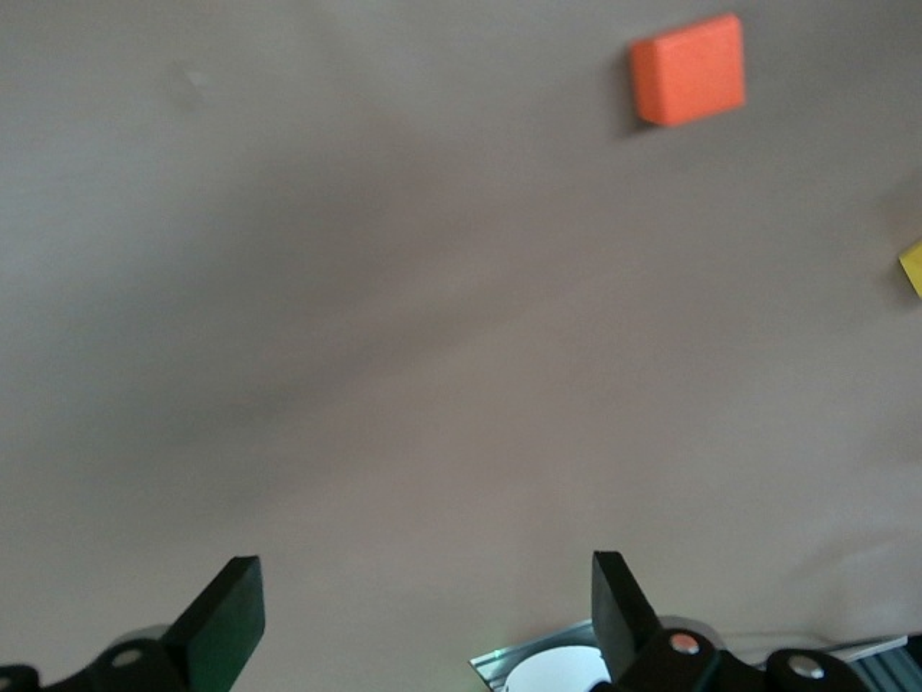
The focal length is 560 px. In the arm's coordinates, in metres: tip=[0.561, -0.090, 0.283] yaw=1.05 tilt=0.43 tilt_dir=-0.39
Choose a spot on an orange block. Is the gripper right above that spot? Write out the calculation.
Orange block: pixel (686, 71)
Spot straight below the gripper: (425, 247)
Gap right in the picture ≈ 0.162 m
Gap up in the picture ≈ 0.116 m
Picture right, in the arm's axes = (cos(yaw), sin(yaw)) = (cos(1.05), sin(1.05)) = (0.498, 0.867)
Picture up, in the arm's axes = (-sin(yaw), cos(yaw)) = (-0.867, 0.498)
Move = gap right × picture right + gap up × picture up = 0.162 × (0.498, 0.867) + 0.116 × (-0.867, 0.498) = (-0.020, 0.198) m
Target = tip + move = (0.561, -0.090) + (-0.020, 0.198) = (0.541, 0.108) m
Distance to move = √((-0.020)² + 0.198²) = 0.199 m
Lined up (within 0.02 m)? 0.199 ≥ 0.02, so no
